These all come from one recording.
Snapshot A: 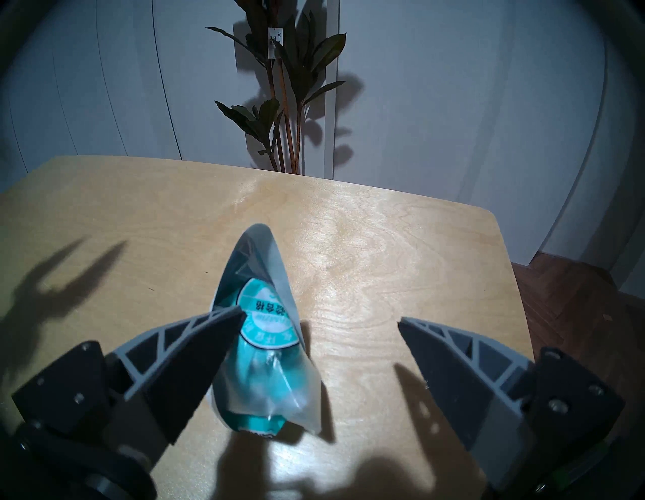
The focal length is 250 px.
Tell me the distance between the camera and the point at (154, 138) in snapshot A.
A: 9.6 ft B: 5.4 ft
B

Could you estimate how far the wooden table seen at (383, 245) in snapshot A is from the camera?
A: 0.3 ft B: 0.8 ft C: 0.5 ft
B

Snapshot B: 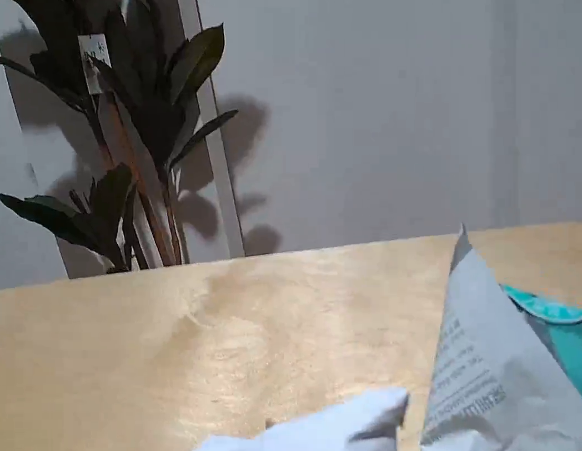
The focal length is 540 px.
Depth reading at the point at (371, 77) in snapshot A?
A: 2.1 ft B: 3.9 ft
B

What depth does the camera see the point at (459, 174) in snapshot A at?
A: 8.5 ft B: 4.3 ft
B

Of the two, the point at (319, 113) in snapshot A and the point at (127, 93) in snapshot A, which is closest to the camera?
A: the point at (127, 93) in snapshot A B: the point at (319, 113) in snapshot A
B

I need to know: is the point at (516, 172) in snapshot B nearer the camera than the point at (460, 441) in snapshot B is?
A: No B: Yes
A

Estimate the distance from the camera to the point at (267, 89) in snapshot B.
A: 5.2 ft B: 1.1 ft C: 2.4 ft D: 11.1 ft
A

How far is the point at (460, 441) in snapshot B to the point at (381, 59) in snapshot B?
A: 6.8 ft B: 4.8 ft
B

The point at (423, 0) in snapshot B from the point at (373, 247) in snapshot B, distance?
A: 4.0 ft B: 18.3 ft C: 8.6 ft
A

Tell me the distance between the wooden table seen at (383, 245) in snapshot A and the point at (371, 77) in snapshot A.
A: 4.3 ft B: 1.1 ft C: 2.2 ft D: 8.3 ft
A

